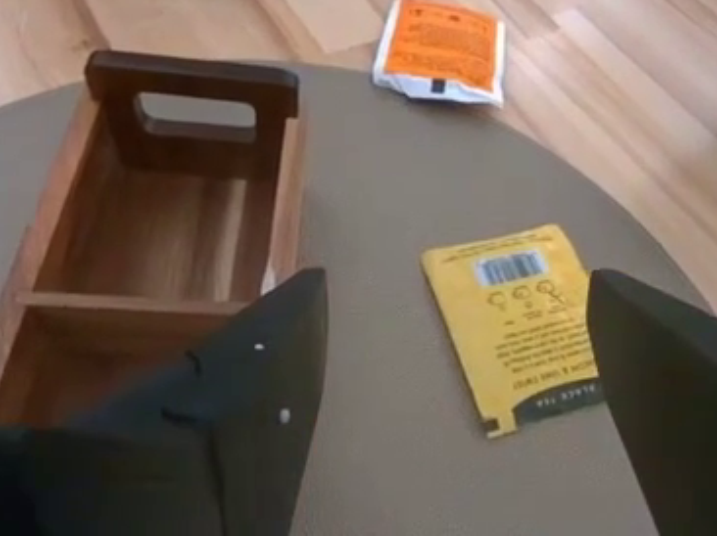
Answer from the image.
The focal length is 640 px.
Operator: Is the wooden tray at (167, 231) located at the right of the gripper, in this picture? Yes or no?
Robot: no
Operator: How far does the TCP still need to travel forward to reach the level of the wooden tray at (167, 231), in centimeters?
Robot: 12 cm
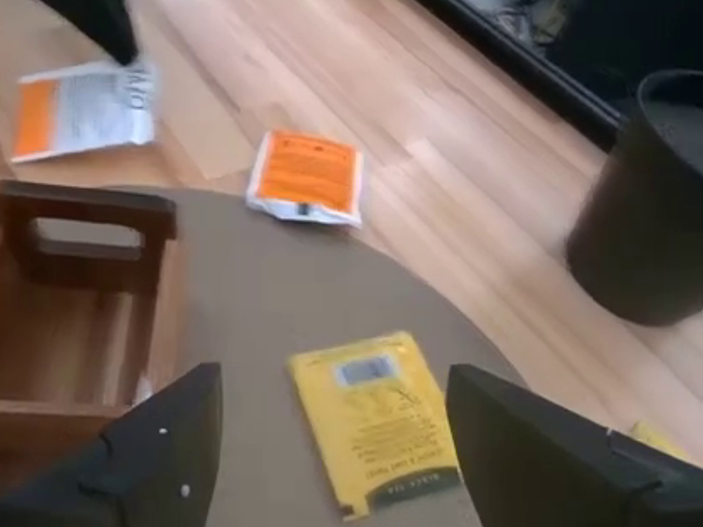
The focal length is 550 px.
Operator: Is the yellow sachet at (378, 421) located at the right of the gripper, in this picture? Yes or no?
Robot: yes
Operator: How far does the TCP still need to travel forward to reach the level of the yellow sachet at (378, 421), in centimeters?
Robot: 11 cm
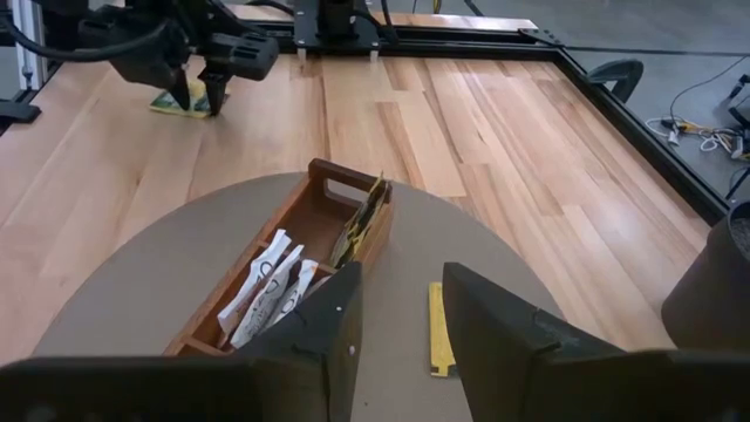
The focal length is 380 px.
Operator: Is the yellow-green sachet at (164, 106) located at the right of the gripper, in this picture? Yes or no?
Robot: no
Operator: How far does the TCP still need to travel forward to reach the level of the yellow sachet at (437, 331), in centimeters?
Robot: 14 cm
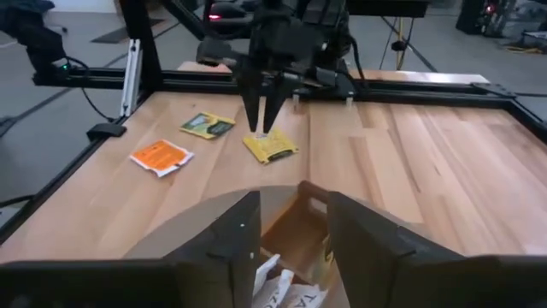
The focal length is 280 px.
Operator: Is the yellow sachet at (270, 146) located at the right of the gripper, in this picture? Yes or no?
Robot: no
Operator: How far does the TCP still need to travel forward to reach the level of the yellow sachet at (270, 146), in centimeters?
Robot: 31 cm
